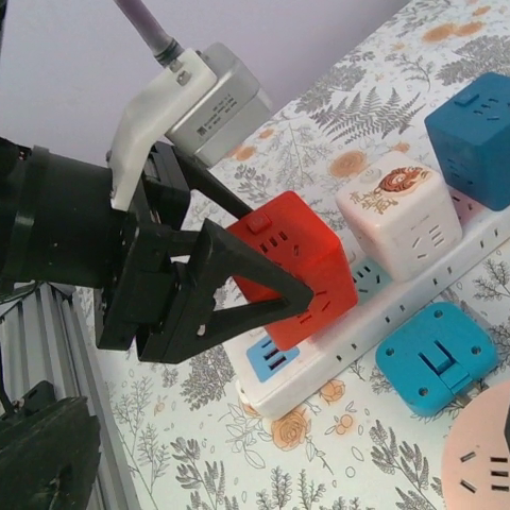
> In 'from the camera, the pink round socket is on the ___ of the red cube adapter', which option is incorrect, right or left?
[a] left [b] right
a
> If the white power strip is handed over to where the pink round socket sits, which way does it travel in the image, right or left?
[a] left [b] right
b
